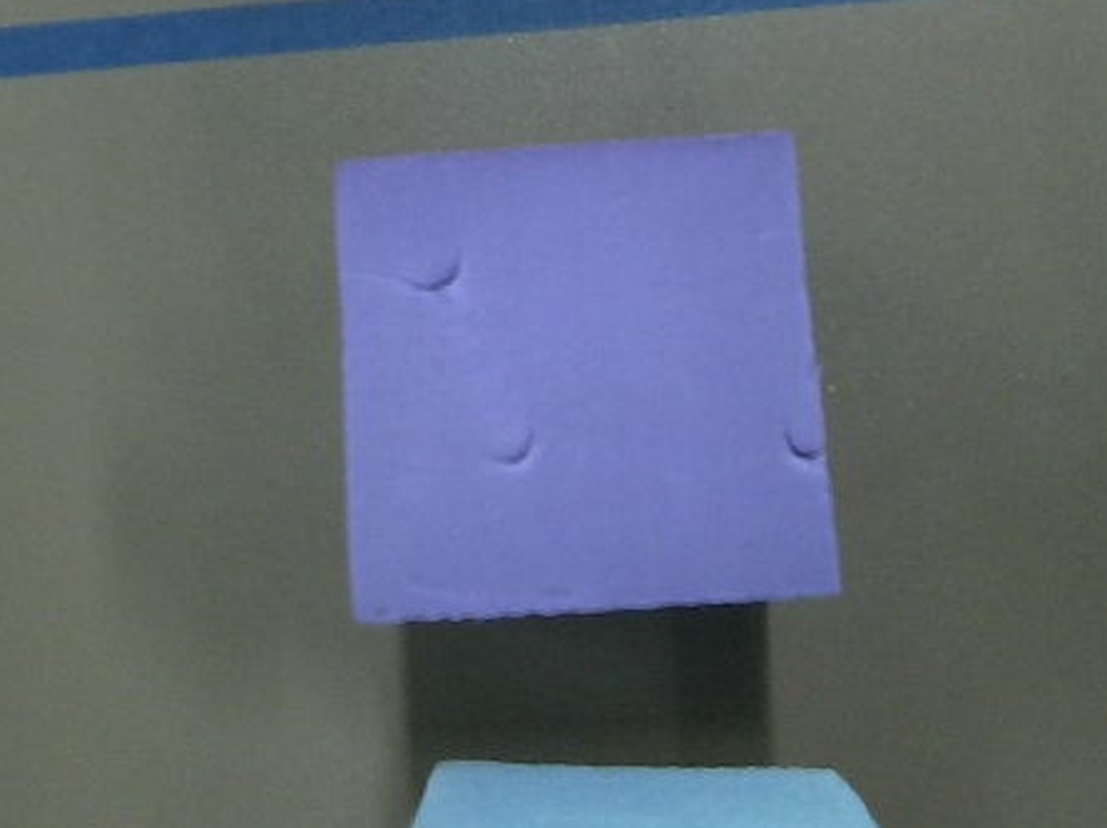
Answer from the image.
the purple block located at <585, 431> z-depth:
145 millimetres.
the purple block located at <585, 431> - width:
60 millimetres.
